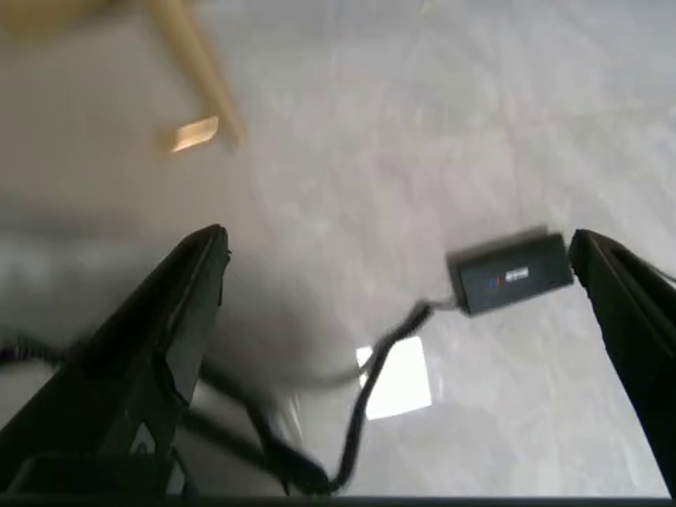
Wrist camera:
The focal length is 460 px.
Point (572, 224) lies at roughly 78.8 centimetres from the camera.
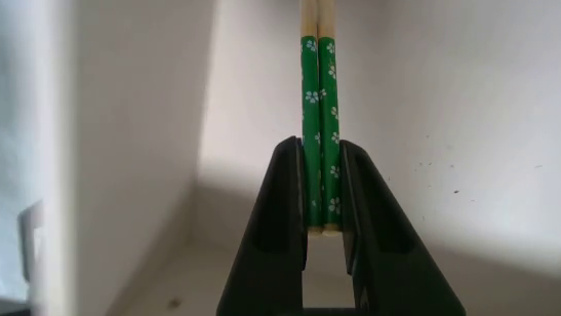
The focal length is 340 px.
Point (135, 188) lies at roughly 19.6 centimetres from the camera.
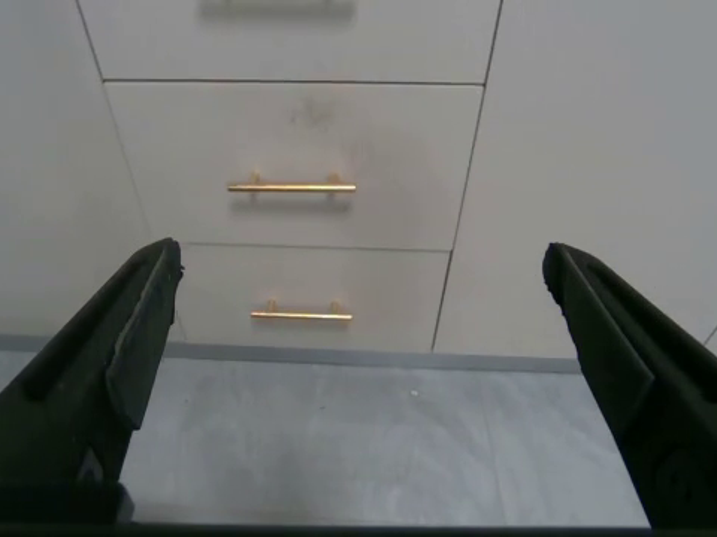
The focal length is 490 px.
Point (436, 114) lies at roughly 54.1 centimetres from the camera.
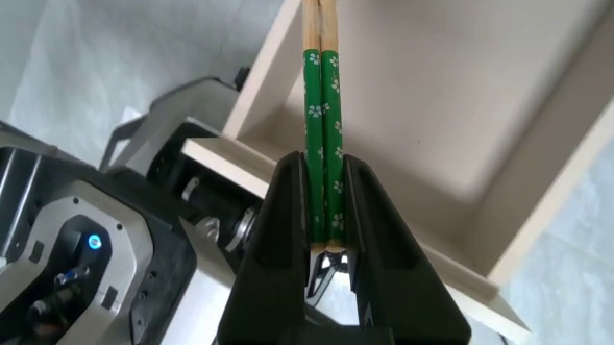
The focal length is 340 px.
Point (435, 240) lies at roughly 48.0 centimetres from the camera.
